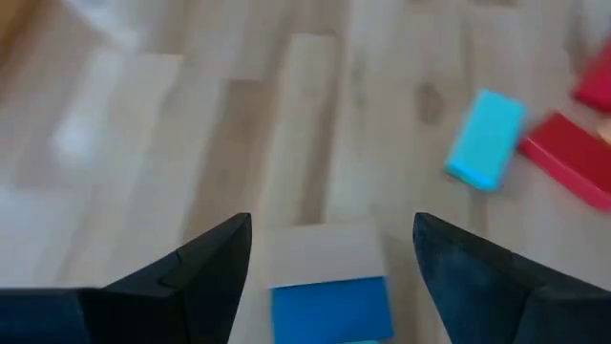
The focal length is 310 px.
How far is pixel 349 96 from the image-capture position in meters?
0.223

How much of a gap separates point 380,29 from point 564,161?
15.7 cm

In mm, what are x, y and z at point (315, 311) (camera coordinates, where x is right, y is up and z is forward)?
(4, -71, 160)

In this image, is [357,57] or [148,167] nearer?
[148,167]

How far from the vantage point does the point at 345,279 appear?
0.166 m

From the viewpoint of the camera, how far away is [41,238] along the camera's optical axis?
0.653 ft

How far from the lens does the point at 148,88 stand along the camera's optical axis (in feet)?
0.779

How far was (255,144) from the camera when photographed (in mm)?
214

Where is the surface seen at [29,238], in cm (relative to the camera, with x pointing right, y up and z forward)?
(-18.1, -4.1, 20.0)

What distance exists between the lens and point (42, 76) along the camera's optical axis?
24.8 cm

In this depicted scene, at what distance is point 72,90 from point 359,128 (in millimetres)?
226

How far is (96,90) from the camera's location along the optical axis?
0.786 ft

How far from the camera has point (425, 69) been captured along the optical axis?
0.228m

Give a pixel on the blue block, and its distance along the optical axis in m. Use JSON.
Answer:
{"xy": [331, 308], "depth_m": 0.160}

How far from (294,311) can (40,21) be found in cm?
32.7

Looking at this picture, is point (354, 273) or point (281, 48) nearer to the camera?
point (354, 273)

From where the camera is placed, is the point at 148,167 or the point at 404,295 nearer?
the point at 404,295

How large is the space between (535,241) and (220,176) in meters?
0.198
